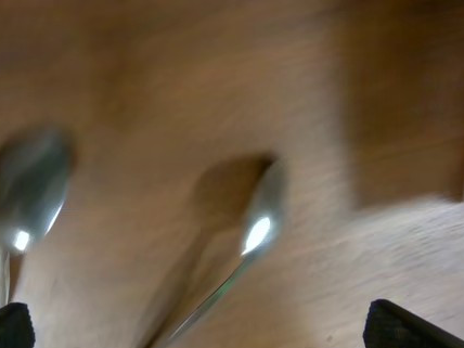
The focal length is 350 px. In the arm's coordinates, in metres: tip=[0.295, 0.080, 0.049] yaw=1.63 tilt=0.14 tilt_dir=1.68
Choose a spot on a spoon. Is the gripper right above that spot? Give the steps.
Spoon: pixel (21, 195)
Spot straight below the gripper: (180, 212)
Offset right in the image ≈ -0.058 m
Offset up in the image ≈ 0.016 m
Image right, in the arm's axes = (cos(yaw), sin(yaw)) = (cos(1.63), sin(1.63)) = (-0.059, 0.998)
Image up, in the arm's axes = (-sin(yaw), cos(yaw)) = (-0.998, -0.059)
Move = offset right · image right + offset up · image up = -0.058 · (-0.059, 0.998) + 0.016 · (-0.998, -0.059) = (-0.013, -0.059) m
New position = tip + move = (0.295, 0.080) + (-0.013, -0.059) = (0.282, 0.021) m
Distance to move = √((-0.013)² + (-0.059)²) = 0.060 m
Lined up (within 0.02 m)? 0.060 ≥ 0.02, so no
